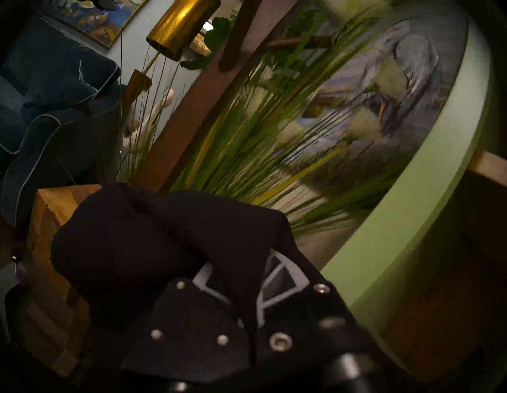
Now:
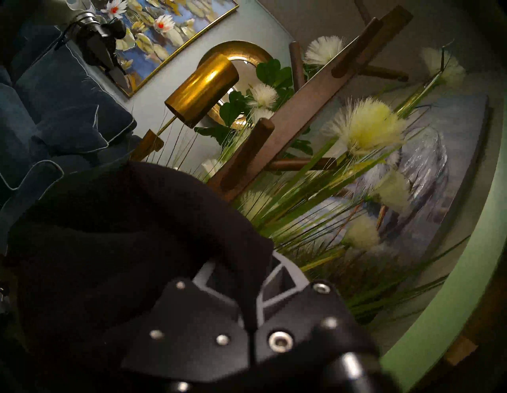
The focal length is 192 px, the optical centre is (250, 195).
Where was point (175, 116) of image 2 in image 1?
[158, 52]
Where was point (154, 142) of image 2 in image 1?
[141, 81]
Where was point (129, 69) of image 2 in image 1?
[105, 22]
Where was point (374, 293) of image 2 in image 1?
[380, 179]
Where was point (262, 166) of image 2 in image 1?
[256, 45]
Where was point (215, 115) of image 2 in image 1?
[199, 47]
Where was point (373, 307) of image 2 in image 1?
[380, 190]
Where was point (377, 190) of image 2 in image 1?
[375, 80]
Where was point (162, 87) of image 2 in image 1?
[141, 28]
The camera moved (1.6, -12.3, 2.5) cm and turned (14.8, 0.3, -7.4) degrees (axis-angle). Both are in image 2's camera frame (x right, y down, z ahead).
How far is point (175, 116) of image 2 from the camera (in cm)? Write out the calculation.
In image 1: (158, 52)
Lens distortion: too large to triangulate
Estimated depth ≈ 107.5 cm
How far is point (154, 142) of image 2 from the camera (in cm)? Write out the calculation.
In image 1: (141, 81)
Lens distortion: too large to triangulate
Estimated depth ≈ 101.5 cm
